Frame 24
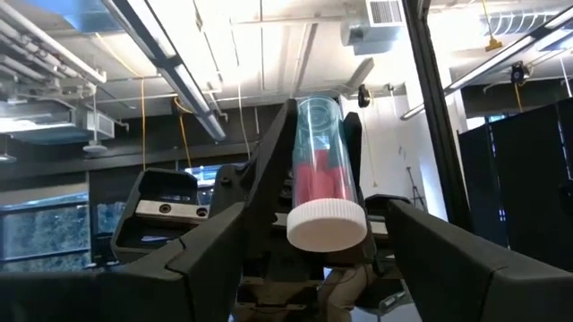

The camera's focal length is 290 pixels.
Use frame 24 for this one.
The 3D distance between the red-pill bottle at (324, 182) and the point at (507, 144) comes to 3.0 metres.
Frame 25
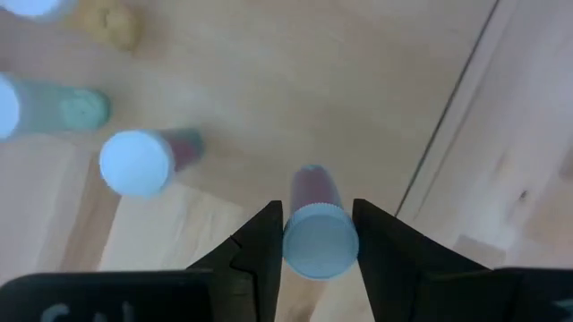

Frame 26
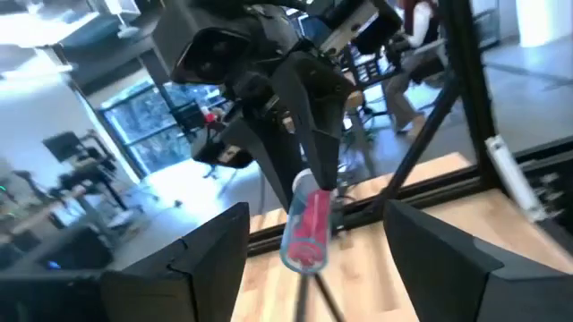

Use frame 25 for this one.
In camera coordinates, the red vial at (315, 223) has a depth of 0.1 metres.
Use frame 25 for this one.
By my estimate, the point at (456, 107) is 0.2 metres from the camera.
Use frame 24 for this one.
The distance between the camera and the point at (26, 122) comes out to 3.7 metres.
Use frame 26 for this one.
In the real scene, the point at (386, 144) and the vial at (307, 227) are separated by 2.9 metres, point to point.
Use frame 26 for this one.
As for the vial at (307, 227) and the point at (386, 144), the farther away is the point at (386, 144).
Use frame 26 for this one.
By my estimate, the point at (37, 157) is 3.5 metres from the camera.
